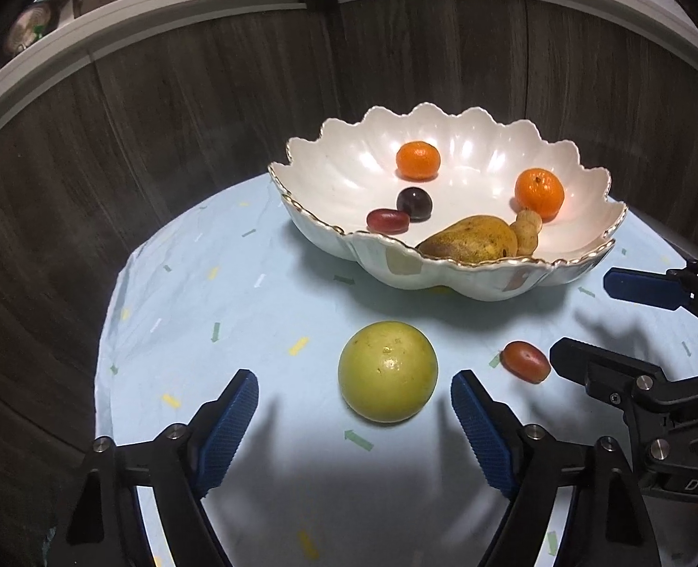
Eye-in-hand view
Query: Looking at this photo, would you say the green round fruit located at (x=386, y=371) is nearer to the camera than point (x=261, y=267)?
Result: yes
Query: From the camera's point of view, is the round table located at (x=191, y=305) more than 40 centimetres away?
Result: no
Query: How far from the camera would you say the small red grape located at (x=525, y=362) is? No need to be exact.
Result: approx. 13 centimetres
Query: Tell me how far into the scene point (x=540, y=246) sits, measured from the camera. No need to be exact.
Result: approx. 19 centimetres
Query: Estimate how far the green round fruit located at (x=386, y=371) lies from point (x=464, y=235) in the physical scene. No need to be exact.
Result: approx. 9 centimetres
